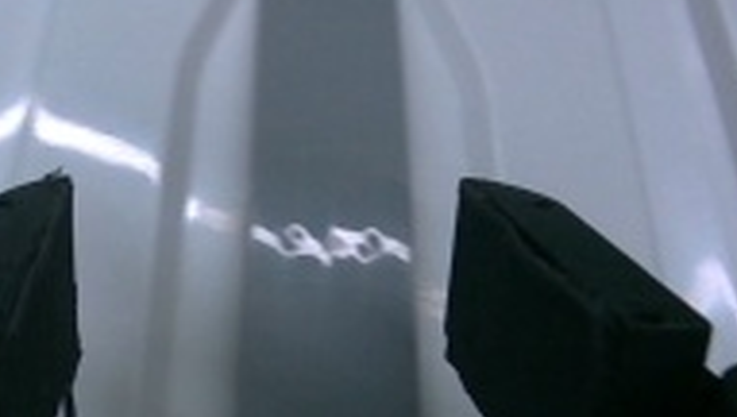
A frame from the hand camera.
[request] Depth of pixel (611, 349) from the viewer?
(a) 8 centimetres (b) 17 centimetres (c) 11 centimetres (d) 26 centimetres
[reply] (a)
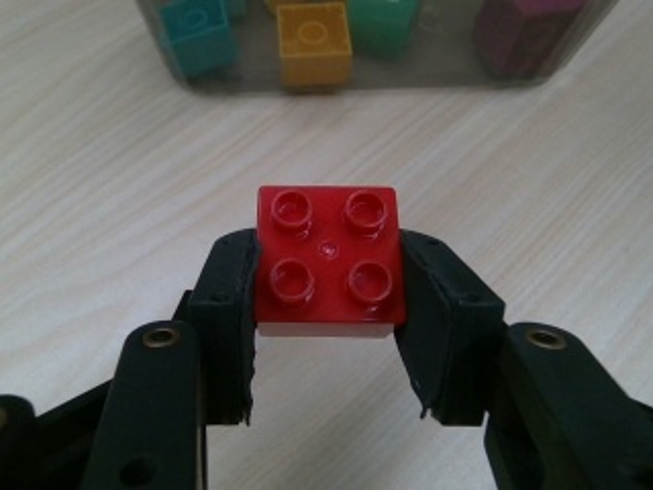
[request] Depth of pixel (49, 241) from the viewer?
(a) 10 centimetres (b) 59 centimetres (c) 18 centimetres (d) 32 centimetres
[reply] (c)
